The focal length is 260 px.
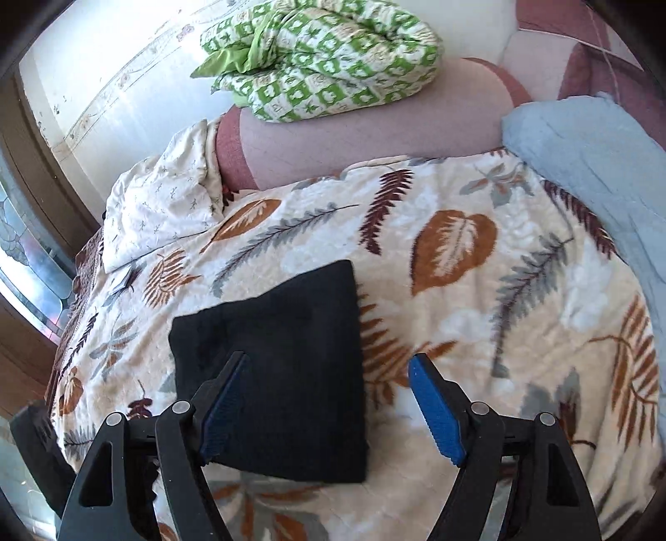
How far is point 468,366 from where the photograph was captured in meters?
0.178

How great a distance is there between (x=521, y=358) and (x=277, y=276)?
11.91 inches

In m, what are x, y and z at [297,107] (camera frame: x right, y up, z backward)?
(-0.058, 0.333, -0.388)

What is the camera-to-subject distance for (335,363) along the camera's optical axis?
0.184 meters

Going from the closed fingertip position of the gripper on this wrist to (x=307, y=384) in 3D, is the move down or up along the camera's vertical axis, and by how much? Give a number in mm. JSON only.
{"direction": "down", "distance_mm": 33}

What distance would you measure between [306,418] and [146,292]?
421 mm

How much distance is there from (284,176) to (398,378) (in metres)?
0.474

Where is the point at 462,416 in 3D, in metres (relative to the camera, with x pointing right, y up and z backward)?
(0.043, -0.042, -0.067)

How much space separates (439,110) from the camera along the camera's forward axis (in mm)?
389

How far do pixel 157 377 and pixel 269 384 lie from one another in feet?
0.705

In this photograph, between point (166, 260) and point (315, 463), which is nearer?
point (315, 463)

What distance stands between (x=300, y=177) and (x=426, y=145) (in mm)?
277

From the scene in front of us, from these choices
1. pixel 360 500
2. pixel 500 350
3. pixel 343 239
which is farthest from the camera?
pixel 343 239

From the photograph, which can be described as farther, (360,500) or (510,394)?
(510,394)

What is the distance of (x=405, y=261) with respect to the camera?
28.8 cm

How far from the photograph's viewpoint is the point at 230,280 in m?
0.356

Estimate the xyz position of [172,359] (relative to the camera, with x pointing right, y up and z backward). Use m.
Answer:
(-0.211, -0.098, -0.289)

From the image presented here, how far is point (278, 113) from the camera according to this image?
401 millimetres

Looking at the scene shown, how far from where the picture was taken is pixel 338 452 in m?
0.151

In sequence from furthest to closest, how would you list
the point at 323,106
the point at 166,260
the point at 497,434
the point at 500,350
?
the point at 166,260
the point at 323,106
the point at 500,350
the point at 497,434

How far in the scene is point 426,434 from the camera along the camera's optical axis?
0.492ft

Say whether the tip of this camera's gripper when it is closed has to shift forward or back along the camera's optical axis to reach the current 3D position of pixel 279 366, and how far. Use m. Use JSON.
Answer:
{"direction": "forward", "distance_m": 0.059}

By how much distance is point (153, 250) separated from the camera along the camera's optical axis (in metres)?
0.477

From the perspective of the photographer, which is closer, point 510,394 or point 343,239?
point 510,394

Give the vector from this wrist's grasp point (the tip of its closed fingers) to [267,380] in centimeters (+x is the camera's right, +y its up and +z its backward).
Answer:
(-4.7, -3.5, -5.2)

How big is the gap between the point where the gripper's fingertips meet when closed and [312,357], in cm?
6.2

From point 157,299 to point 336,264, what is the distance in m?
0.337
